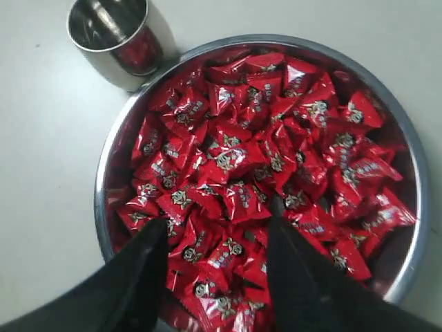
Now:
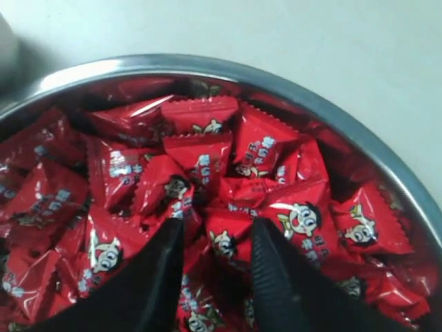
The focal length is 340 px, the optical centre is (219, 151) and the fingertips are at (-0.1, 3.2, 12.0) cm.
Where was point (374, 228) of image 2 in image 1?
[362, 115]
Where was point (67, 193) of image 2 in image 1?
[201, 102]
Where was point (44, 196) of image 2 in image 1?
[191, 103]
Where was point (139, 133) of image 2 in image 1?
[234, 77]
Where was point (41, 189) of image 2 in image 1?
[190, 100]
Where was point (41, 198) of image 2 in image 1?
[190, 103]
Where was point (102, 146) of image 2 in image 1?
[215, 85]
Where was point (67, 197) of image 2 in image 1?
[201, 105]
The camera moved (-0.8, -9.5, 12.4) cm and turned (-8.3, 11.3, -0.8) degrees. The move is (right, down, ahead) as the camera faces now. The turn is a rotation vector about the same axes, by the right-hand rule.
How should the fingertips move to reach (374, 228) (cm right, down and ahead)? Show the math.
Same point in image 1: (362, 115)
Lens distortion: small
With the camera's turn undone = (362, 115) rotated by (8.3, -11.3, 0.8) degrees = (291, 69)
Disparity in y = 69 - 228 = -159 px
Pixels from centre = 69 - 151 = -82 px
Depth = (focal length × move down - pixels from centre × move ahead) / disparity = (340 × (-9.5) - (-82) × 12.4) / (-159) = (-3230 - (-1016.8)) / (-159) = -2213.2 / (-159) = 13.9 cm
Right of the camera = (x - centre x) × depth / focal length = (374 - 219) × 13.9 / 340 = 6.3 cm
Down from the camera = (y - centre y) × depth / focal length = (228 - 151) × 13.9 / 340 = 3.1 cm
From the fingertips = (right, down, depth) - fingertips = (6.3, 3.1, 13.9) - (-0.1, 3.2, 12.0) = (6.4, -0.1, 1.9) cm
Between the fingers? no
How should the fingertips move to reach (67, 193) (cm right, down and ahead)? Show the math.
Same point in image 1: (201, 102)
Lens distortion: small
With the camera's turn undone = (201, 102) rotated by (8.3, -11.3, 0.8) degrees = (131, 47)
Disparity in y = 47 - 193 = -146 px
Pixels from centre = 47 - 151 = -104 px
Depth = (focal length × move down - pixels from centre × move ahead) / disparity = (340 × (-9.5) - (-104) × 12.4) / (-146) = (-3230 - (-1289.6)) / (-146) = -1940.4 / (-146) = 13.3 cm
Right of the camera = (x - centre x) × depth / focal length = (67 - 219) × 13.3 / 340 = -5.9 cm
Down from the camera = (y - centre y) × depth / focal length = (193 - 151) × 13.3 / 340 = 1.6 cm
From the fingertips = (right, down, depth) - fingertips = (-5.9, 1.6, 13.3) - (-0.1, 3.2, 12.0) = (-5.8, -1.6, 1.3) cm
Between the fingers? no
